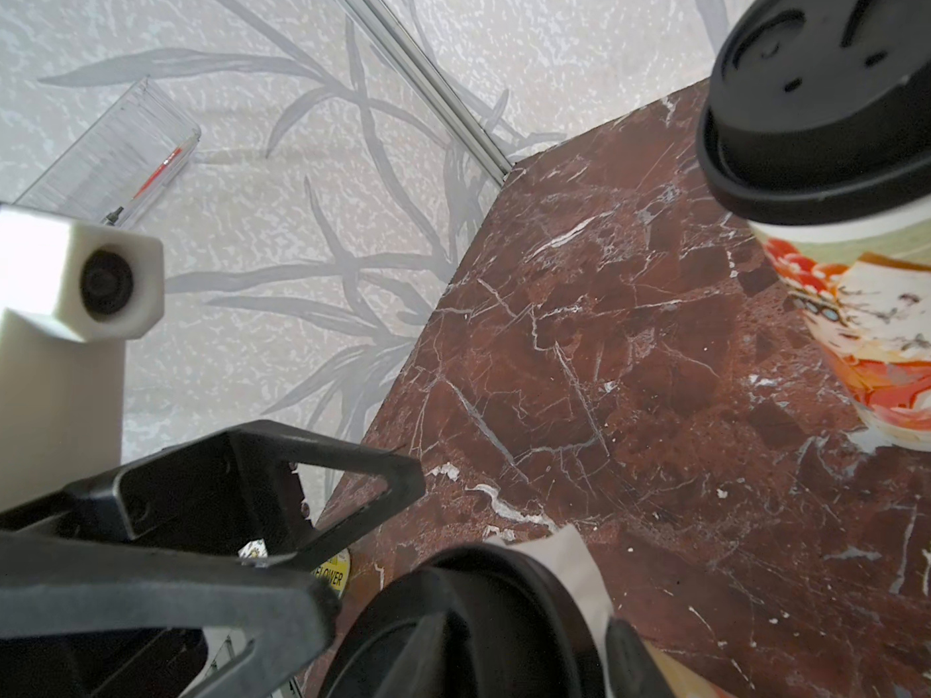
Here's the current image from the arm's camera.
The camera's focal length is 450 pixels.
<question>To remove the black lid near x=879, y=85 from the shot by discarding one half, right or left, which half goes?</question>
<answer>right</answer>
<question>From the camera's perspective, should a hand pushing the black lid near x=879, y=85 sideways away from the gripper start on its left or right side?</question>
<answer>left</answer>
